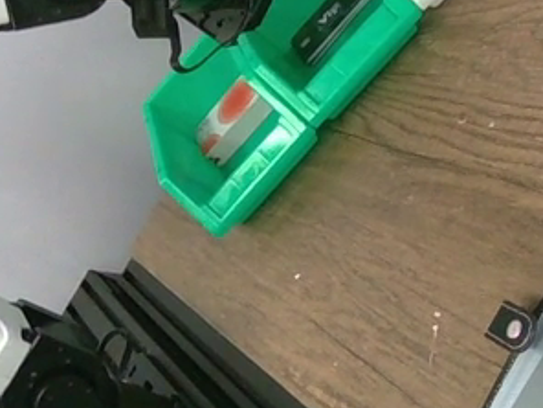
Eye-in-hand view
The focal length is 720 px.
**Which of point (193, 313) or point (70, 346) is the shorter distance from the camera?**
Point (70, 346).

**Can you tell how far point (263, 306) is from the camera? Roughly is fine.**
~55 centimeters.

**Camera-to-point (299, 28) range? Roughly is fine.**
~68 centimeters.

